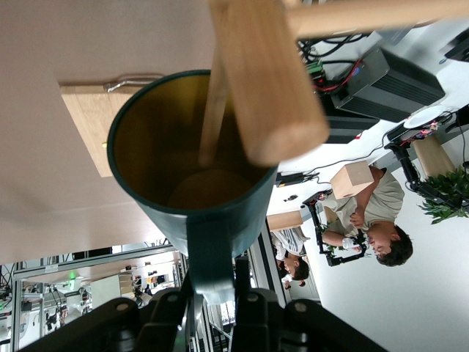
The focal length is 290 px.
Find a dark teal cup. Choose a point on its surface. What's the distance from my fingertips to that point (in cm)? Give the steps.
Where the fingertips would meet: at (219, 286), depth ~ 16.4 cm
Dark teal cup: at (209, 210), depth ~ 11.2 cm
Forward = object depth - fingertip depth = 11.2 - 16.4 = -5.2 cm
Right of the fingertips ~ -0.1 cm
Down from the fingertips ~ -5.0 cm
Distance = sqrt(forward**2 + right**2 + down**2) = sqrt((-5.2)**2 + (-0.1)**2 + (-5.0)**2) = 7.2 cm
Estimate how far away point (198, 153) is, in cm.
19.3
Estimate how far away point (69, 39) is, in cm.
35.6
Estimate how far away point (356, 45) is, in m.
0.495
